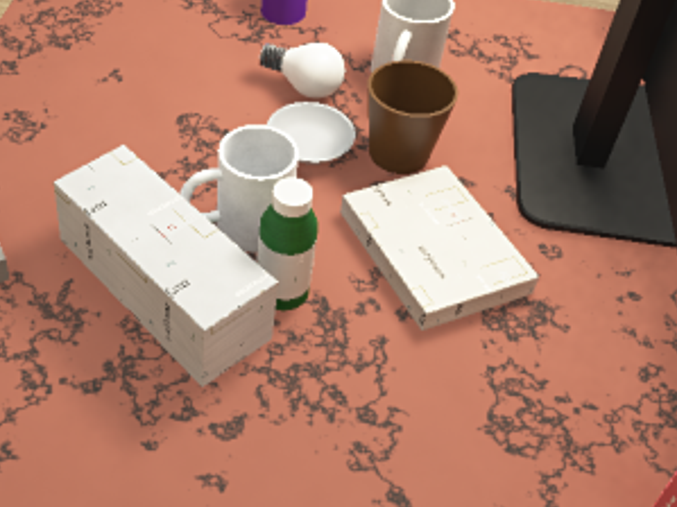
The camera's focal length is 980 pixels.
Input: what is distance of the mug at pixel (x=243, y=191) to the camera
1. 7 in
2. 32 in
3. 15 in
Output: 2
Input: what is distance of the bulb at pixel (x=306, y=66) to the camera
1. 163 in
2. 62 in
3. 38 in
4. 100 in
Output: 3
Input: what is distance of the point at (x=605, y=157) to the camera
1. 73 in
2. 38 in
Output: 2
Input: what is distance of the point at (x=660, y=433) to the camera
1. 67 in
2. 46 in
3. 31 in
4. 21 in
Output: 3
